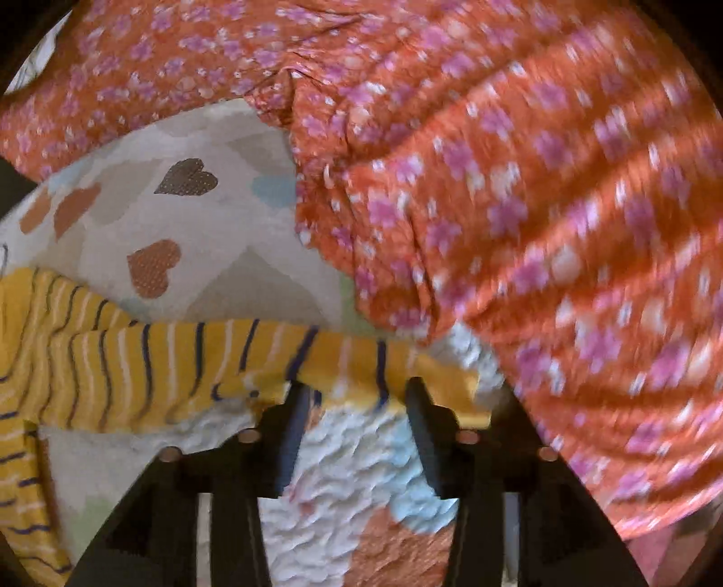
At what distance from the camera does the spot at (x=295, y=533) appear?
~0.156 m

Length of the straight line joining the quilt @ (x=181, y=217) and the spot at (x=418, y=104)?
~0.299 m

Estimate, in the real 3D scene, the distance from the spot at (x=357, y=118) to the spot at (x=434, y=455).
~0.377 m

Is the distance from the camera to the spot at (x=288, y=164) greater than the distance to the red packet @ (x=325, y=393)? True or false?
No red packet in view, so I can't say.

